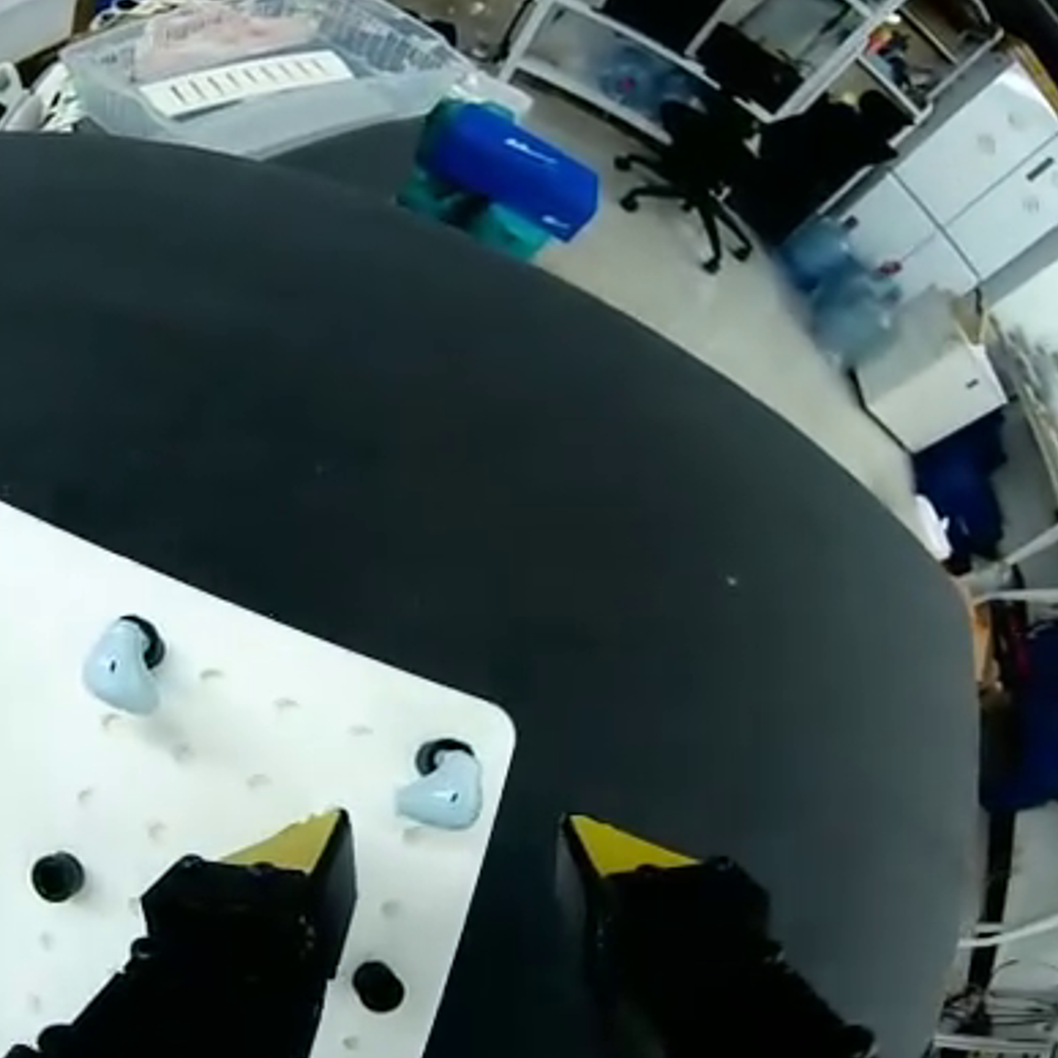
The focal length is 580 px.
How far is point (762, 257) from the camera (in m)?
2.03
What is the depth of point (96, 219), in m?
0.16
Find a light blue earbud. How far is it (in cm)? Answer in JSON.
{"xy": [440, 789], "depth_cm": 11.0}
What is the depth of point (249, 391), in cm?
16.4
